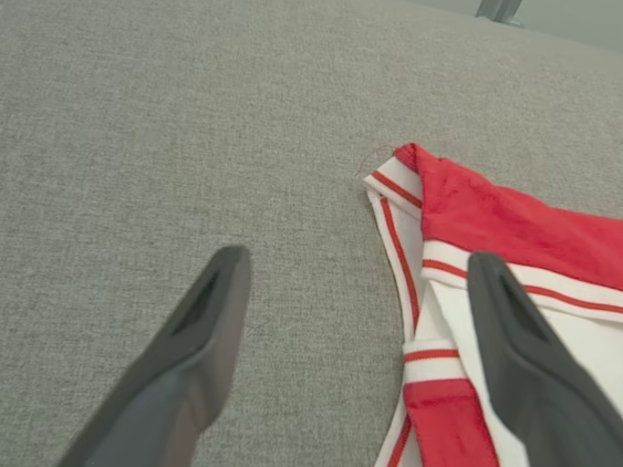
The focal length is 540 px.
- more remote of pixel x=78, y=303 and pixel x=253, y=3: Pixel x=253, y=3
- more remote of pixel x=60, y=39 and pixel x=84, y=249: Pixel x=60, y=39
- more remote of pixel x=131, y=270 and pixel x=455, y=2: Pixel x=455, y=2
